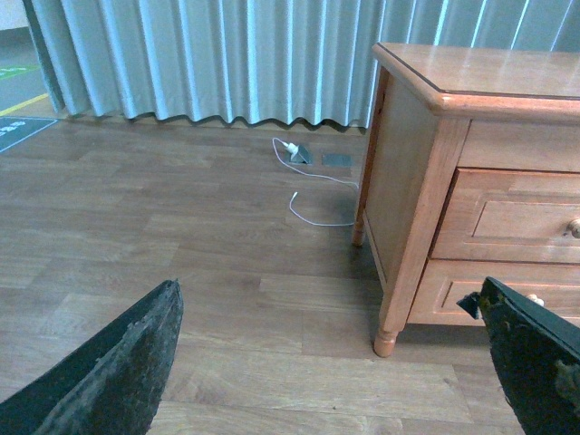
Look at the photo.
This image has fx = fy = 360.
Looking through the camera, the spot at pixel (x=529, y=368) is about 8cm away.
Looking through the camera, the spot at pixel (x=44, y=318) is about 76cm away.
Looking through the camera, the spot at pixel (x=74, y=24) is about 153cm away.
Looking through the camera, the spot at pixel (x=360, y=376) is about 67cm away.
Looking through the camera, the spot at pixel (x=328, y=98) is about 171cm away.
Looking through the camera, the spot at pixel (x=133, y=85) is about 169cm away.
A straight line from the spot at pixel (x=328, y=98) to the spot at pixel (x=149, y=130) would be 86cm long.
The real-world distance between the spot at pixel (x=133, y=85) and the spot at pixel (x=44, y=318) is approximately 128cm.
